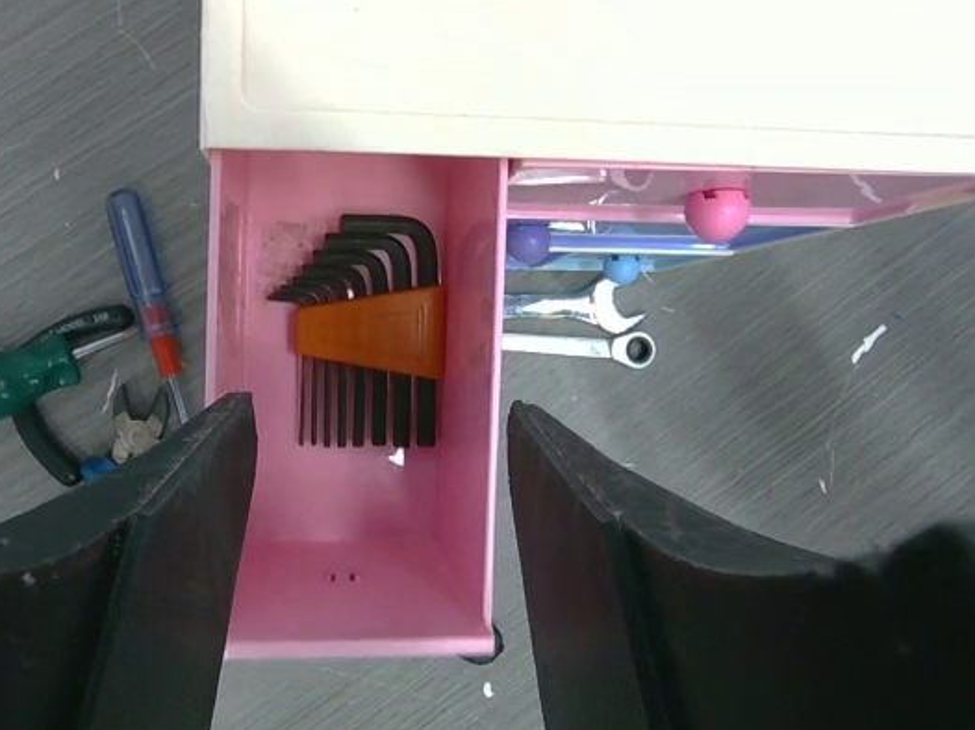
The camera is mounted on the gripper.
To bring the blue-handled screwdriver at (x=126, y=212) and the gripper together by moving only the gripper, which way should it go in the camera view: left or right?
Answer:
Left.
Suppose the picture were reflected as in a mirror. Where would the blue-handled screwdriver at (x=126, y=212) sit relative to the gripper, right or left?
Answer:
Right.
